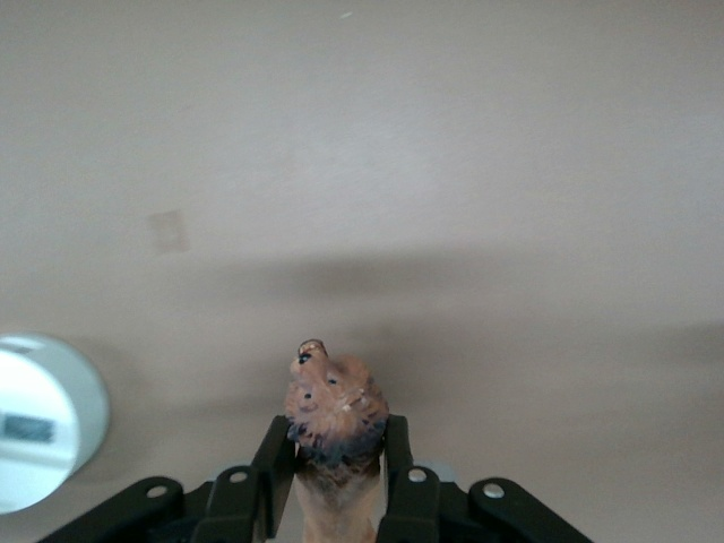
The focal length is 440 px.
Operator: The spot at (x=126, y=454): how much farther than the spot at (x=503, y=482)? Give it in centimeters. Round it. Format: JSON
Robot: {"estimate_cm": 22}
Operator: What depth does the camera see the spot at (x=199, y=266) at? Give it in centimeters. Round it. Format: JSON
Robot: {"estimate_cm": 32}
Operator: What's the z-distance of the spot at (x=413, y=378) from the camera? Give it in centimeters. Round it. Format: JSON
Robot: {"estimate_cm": 33}
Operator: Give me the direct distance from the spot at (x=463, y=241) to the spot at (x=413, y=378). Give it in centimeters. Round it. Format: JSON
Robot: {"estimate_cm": 11}
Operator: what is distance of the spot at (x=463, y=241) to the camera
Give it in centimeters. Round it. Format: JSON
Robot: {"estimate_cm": 32}
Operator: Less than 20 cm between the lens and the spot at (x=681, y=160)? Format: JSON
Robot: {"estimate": false}
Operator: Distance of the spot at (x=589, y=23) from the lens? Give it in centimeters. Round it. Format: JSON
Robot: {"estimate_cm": 30}
